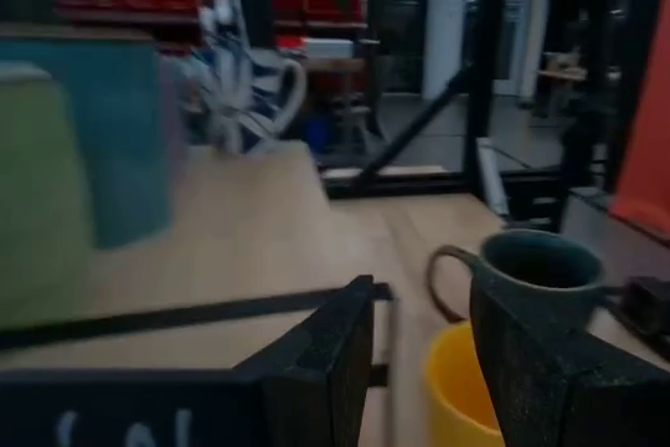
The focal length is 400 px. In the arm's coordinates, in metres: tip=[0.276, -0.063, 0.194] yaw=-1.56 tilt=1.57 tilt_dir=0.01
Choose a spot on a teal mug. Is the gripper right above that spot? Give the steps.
Teal mug: at (531, 261)
Where the gripper would land: (420, 439)
Offset right in the image ≈ 0.118 m
Offset up in the image ≈ 0.238 m
Image right, in the arm's axes = (cos(yaw), sin(yaw)) = (cos(-1.56), sin(-1.56)) = (0.011, -1.000)
Image up, in the arm's axes = (-sin(yaw), cos(yaw)) = (1.000, 0.011)
Move = offset right × image right + offset up × image up = 0.118 × (0.011, -1.000) + 0.238 × (1.000, 0.011) = (0.239, -0.115) m
New position = tip + move = (0.276, -0.063) + (0.239, -0.115) = (0.515, -0.178) m
Length of the move = √(0.239² + (-0.115)²) = 0.265 m
Lined up (within 0.02 m)? 0.265 ≥ 0.02, so no
